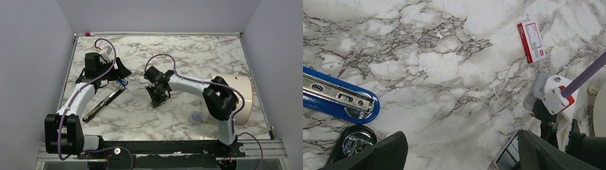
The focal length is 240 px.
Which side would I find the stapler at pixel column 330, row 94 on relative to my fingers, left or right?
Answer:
Left, judging by the image.
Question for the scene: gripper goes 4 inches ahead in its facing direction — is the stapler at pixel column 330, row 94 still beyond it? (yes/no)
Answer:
No
